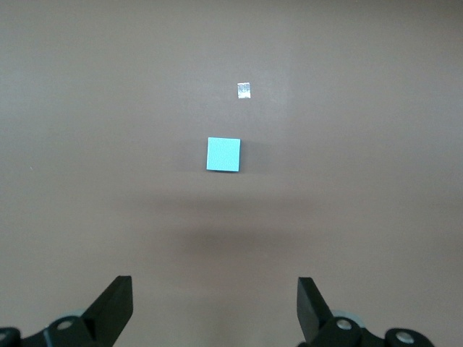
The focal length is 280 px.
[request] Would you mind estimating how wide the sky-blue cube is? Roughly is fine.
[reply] roughly 0.06 m
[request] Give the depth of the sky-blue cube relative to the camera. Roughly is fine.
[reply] roughly 0.52 m
